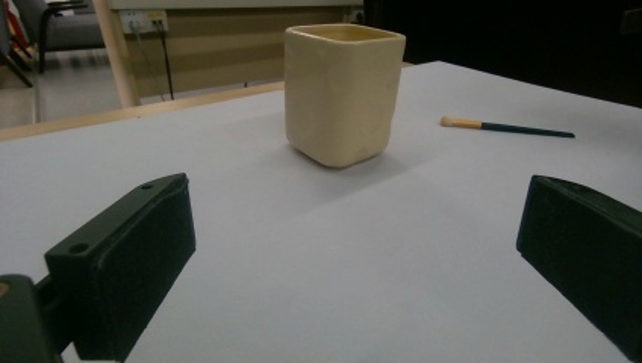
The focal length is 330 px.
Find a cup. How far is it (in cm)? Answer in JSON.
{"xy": [344, 56], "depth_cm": 24.1}
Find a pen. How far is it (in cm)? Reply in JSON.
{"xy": [458, 123], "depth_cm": 40.1}
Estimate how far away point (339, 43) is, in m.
0.24
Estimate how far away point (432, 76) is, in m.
0.59
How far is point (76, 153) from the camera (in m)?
0.31
